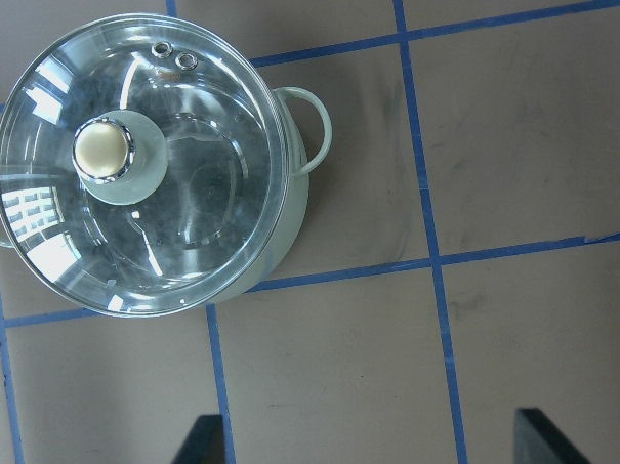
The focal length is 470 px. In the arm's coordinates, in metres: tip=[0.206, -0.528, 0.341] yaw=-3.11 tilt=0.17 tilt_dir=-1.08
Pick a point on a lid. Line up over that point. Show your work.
Lid: pixel (145, 159)
Going straight down, the gripper lands at: (367, 318)
Offset right in the picture ≈ -0.155 m
Offset up in the picture ≈ 0.132 m
Picture right, in the arm's axes = (cos(yaw), sin(yaw)) = (cos(-3.11), sin(-3.11)) = (-1.000, -0.032)
Picture up, in the arm's axes = (-sin(yaw), cos(yaw)) = (0.032, -1.000)
Move = offset right × picture right + offset up × picture up = -0.155 × (-1.000, -0.032) + 0.132 × (0.032, -1.000) = (0.159, -0.127) m
Target = tip + move = (0.206, -0.528) + (0.159, -0.127) = (0.365, -0.655) m
Distance to move = √(0.159² + (-0.127)²) = 0.203 m
Lined up to begin with (within 0.02 m)? 0.203 ≥ 0.02, so no
